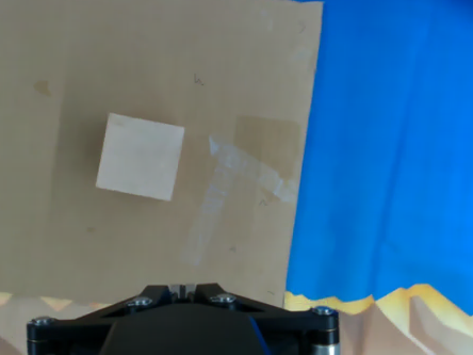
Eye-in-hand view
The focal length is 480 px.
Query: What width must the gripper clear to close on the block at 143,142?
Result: 59 millimeters.
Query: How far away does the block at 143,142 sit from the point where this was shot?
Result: 368 millimeters.
